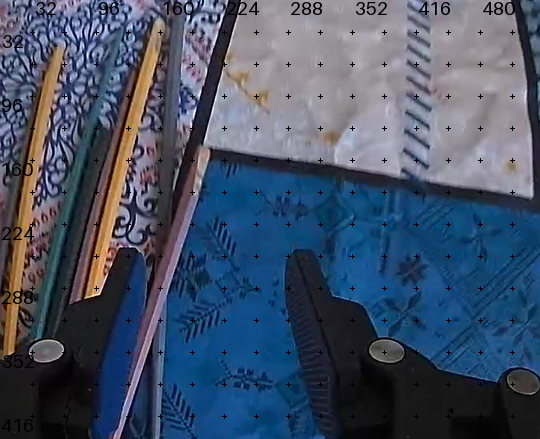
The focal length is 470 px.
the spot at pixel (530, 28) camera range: 22.9 cm
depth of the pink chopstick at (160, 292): 19.2 cm
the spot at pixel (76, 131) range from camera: 22.0 cm
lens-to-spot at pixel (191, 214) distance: 20.5 cm
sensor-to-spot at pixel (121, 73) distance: 23.0 cm
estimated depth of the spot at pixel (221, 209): 20.6 cm
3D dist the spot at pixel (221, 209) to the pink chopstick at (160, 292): 4.5 cm
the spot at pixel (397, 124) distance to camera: 21.5 cm
